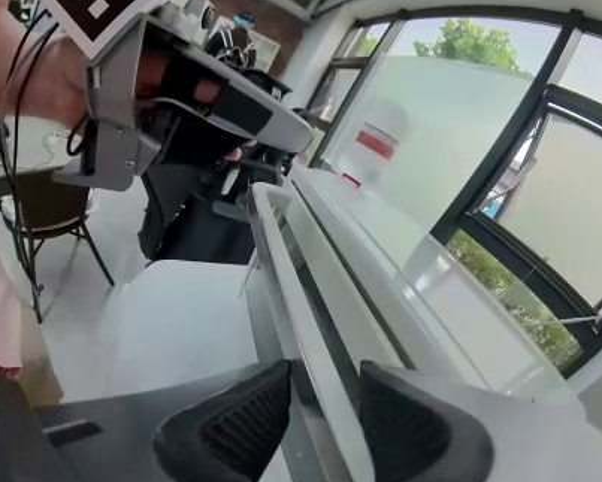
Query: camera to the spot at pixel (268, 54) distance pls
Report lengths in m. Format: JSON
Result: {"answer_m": 2.898}
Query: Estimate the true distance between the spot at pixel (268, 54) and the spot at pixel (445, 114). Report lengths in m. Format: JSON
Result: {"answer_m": 2.994}
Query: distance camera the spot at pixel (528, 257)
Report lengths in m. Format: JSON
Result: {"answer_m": 0.709}
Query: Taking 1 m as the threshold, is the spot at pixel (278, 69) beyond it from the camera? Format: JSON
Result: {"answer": true}
